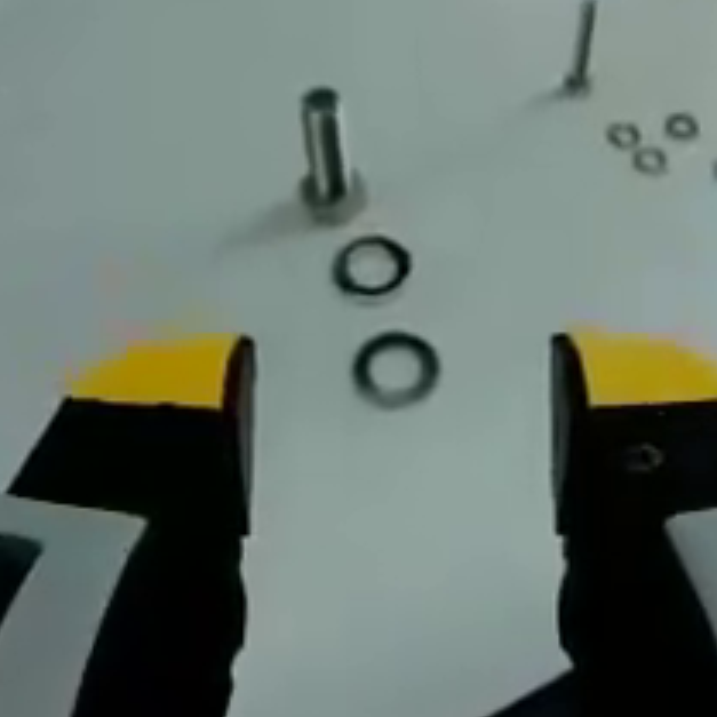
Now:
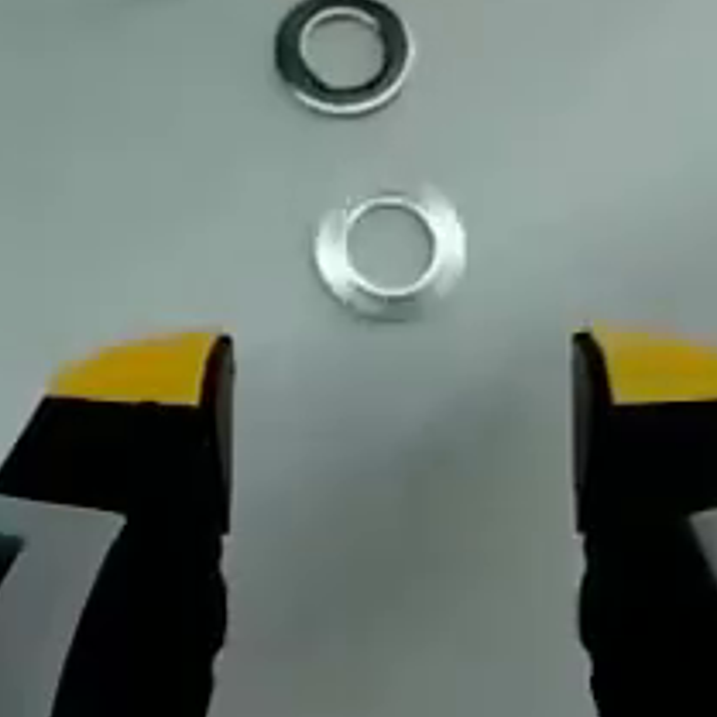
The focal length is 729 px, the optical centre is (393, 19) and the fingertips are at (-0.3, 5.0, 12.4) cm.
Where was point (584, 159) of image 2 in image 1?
[522, 321]
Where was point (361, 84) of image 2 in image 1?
[384, 285]
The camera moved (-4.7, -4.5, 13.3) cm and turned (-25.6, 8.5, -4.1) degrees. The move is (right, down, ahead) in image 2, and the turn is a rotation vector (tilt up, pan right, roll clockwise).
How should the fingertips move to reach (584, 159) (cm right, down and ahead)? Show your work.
Same point in image 1: (522, 321)
Lens distortion: large, but it mostly cancels out here
Without the rotation = (522, 321) rotated by (25.6, -8.5, 4.1) degrees = (397, -18)
Shift in x = 397 - 584 = -187 px
Pixels from centre = 397 - 393 = 4 px
Depth = (focal length * move right - pixels from centre * move ahead) / shift = (729 * (-4.7) - 4 * 13.3) / (-187) = (-3426.3 - 53.2) / (-187) = -3479.5 / (-187) = 18.6 cm
Right of the camera: about 5.1 cm
Down from the camera: about 3.7 cm
Offset = (right, down, depth) - fingertips = (5.1, 3.7, 18.6) - (-0.3, 5.0, 12.4) = (5.4, -1.3, 6.2) cm
Would closing now pinch that exact spot? no
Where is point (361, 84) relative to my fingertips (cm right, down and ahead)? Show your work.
Same point in image 1: (384, 285)
Lens distortion: too large to triangulate
Estimated depth: about 18.9 cm
Right of the camera = (x - centre x) * depth / focal length = (361 - 393) * 18.9 / 729 = -0.8 cm
Down from the camera = (y - centre y) * depth / focal length = (84 - 19) * 18.9 / 729 = 1.7 cm
Offset = (right, down, depth) - fingertips = (-0.8, 1.7, 18.9) - (-0.3, 5.0, 12.4) = (-0.5, -3.3, 6.5) cm
Would closing now pinch that exact spot? no
